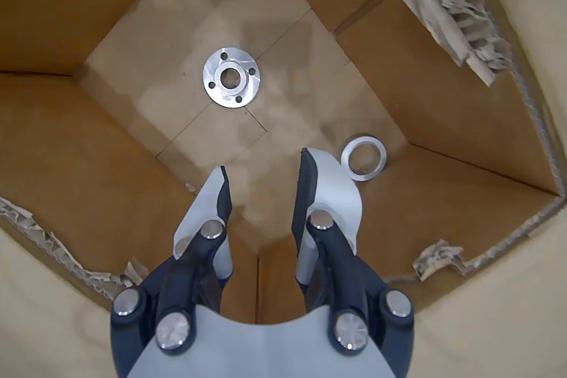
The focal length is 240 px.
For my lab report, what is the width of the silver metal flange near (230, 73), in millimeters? roughly 58 millimeters
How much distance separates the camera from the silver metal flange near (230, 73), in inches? roughly 10 inches
